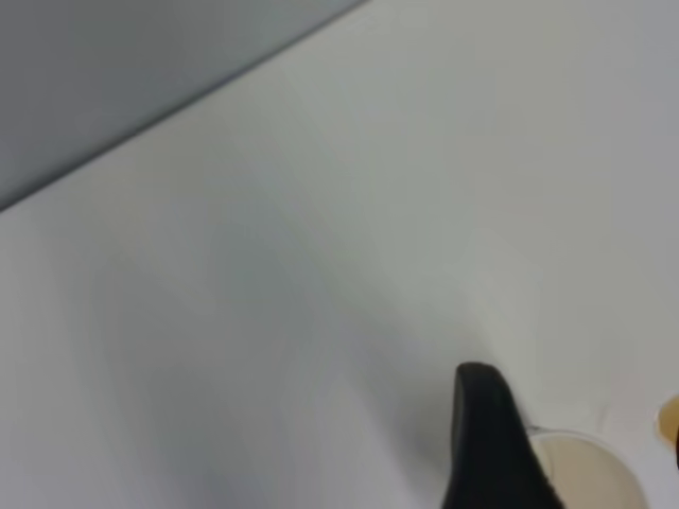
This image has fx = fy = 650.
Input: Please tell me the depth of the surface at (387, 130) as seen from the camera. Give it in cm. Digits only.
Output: 44
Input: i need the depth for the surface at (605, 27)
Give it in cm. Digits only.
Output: 44
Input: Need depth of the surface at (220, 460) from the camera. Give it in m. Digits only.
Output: 0.43
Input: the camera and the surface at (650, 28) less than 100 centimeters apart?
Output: Yes.
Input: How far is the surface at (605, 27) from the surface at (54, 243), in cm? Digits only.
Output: 39
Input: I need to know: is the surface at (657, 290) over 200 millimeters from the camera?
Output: Yes.
